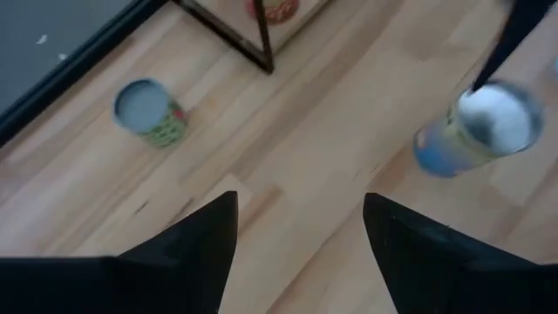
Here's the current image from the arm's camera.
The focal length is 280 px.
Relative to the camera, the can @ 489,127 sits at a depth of 22.7 centimetres.
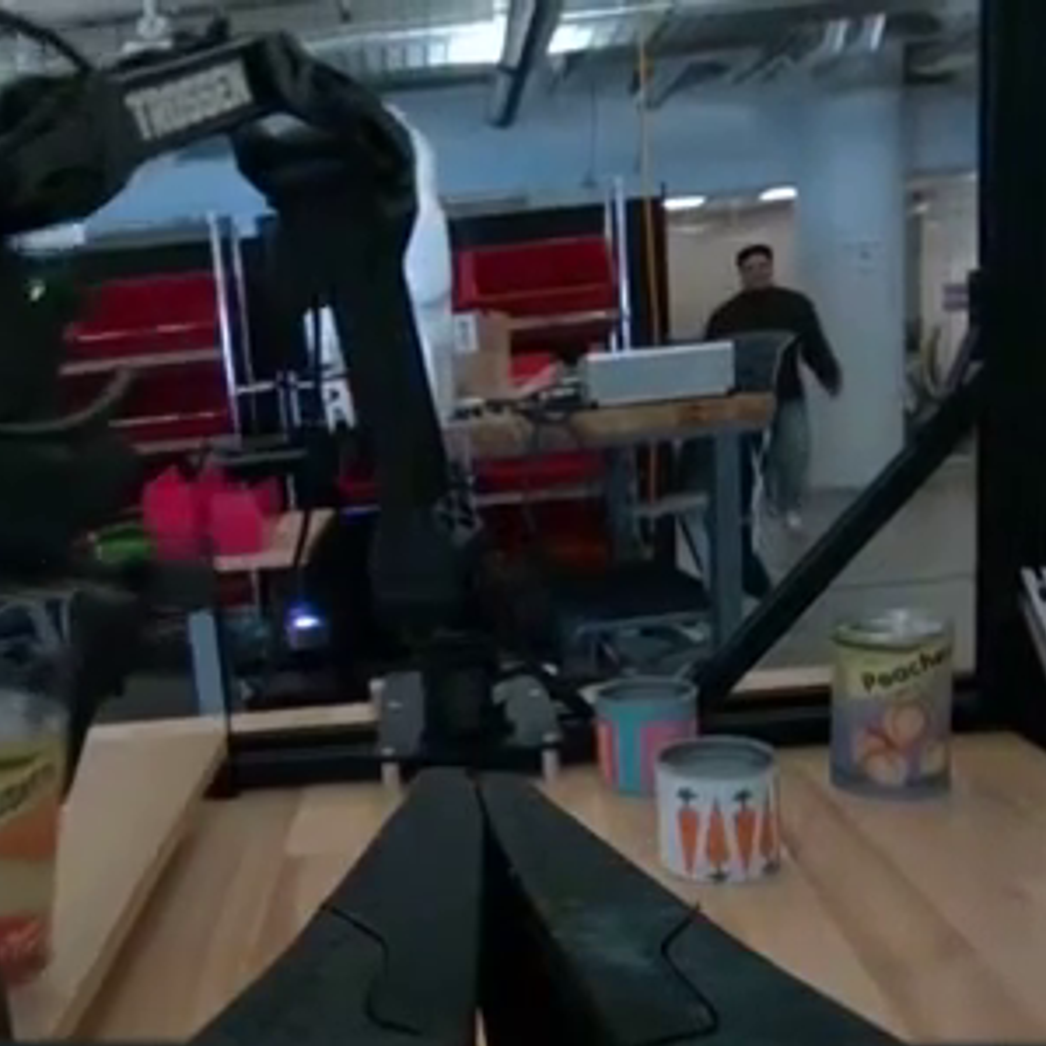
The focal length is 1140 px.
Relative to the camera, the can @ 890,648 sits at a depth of 64.7 centimetres.
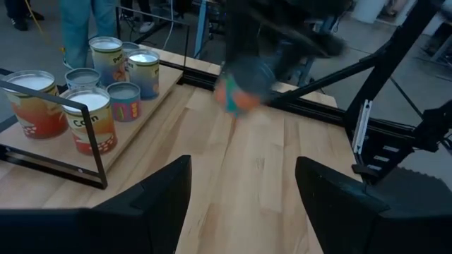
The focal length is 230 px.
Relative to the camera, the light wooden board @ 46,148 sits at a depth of 39.3 centimetres.
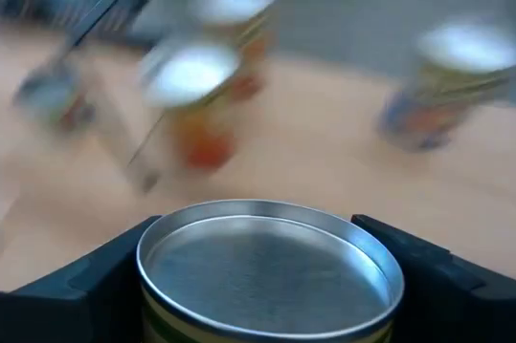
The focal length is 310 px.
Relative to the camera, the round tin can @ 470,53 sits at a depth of 23.7 centimetres.
